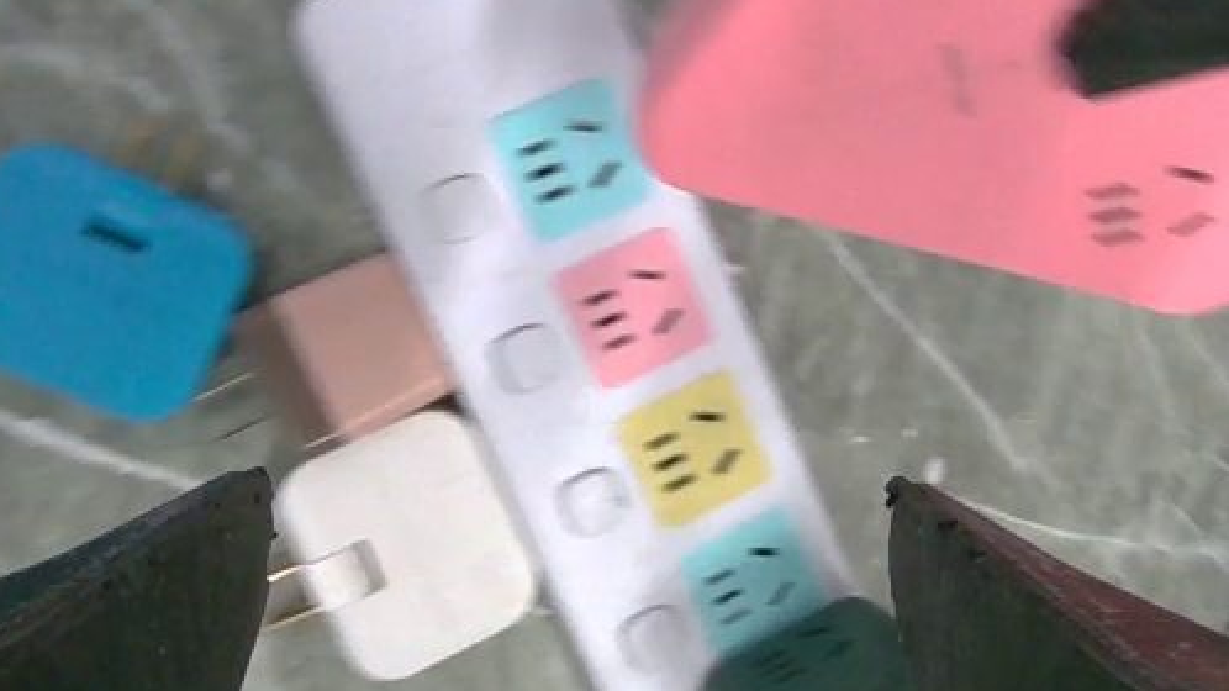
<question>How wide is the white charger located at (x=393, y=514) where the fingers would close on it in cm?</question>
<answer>6 cm.</answer>
